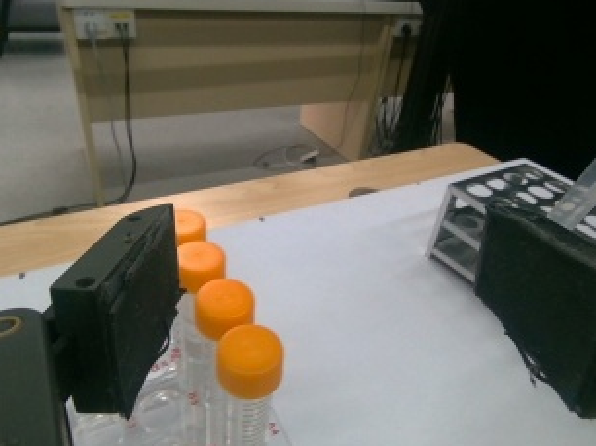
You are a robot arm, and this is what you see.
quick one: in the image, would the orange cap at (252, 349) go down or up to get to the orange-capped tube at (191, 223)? up
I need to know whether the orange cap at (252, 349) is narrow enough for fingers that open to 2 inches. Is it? Yes.
